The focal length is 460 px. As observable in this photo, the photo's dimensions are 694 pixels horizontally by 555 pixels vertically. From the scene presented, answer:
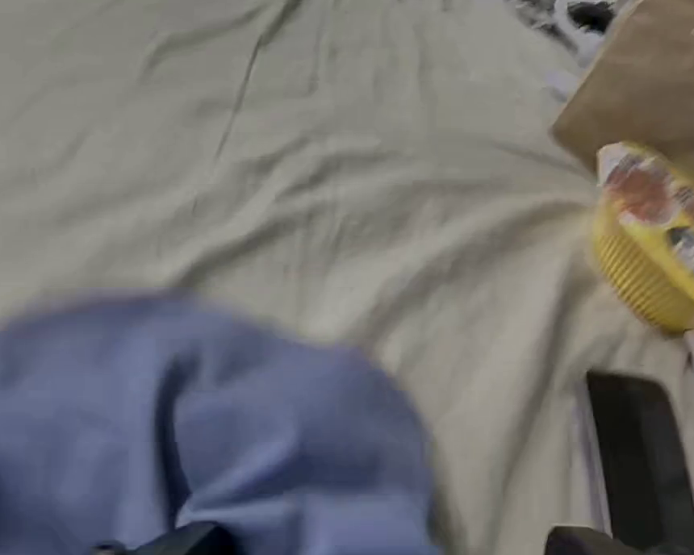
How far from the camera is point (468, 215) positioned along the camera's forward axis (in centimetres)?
30.4

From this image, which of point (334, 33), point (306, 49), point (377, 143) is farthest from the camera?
point (334, 33)

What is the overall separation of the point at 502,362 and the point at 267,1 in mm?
488

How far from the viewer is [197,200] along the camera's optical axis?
25.5 cm

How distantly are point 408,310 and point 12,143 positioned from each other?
0.930 ft

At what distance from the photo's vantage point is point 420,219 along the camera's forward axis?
0.289 meters

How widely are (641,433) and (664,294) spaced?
0.105 m

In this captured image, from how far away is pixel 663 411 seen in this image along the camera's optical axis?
0.735 ft

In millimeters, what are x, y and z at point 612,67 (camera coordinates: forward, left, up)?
(345, -232, 199)

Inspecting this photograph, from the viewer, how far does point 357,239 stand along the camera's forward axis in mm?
265

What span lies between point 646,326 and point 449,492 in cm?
21.0

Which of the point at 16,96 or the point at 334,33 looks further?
the point at 334,33

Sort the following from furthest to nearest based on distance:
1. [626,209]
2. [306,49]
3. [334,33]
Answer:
[334,33]
[306,49]
[626,209]

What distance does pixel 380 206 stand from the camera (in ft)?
0.943

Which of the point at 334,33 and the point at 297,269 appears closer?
the point at 297,269

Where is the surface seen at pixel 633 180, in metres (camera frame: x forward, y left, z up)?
(0.303, -0.215, 0.081)

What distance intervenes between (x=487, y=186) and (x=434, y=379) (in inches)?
7.01

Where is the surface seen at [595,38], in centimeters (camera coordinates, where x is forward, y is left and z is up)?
(62.3, -39.3, 40.9)

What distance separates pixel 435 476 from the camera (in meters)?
0.184

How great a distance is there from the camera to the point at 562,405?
0.732 ft

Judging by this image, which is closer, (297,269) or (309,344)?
(309,344)

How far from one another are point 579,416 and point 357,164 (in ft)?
0.700

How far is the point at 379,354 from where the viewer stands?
0.219 m
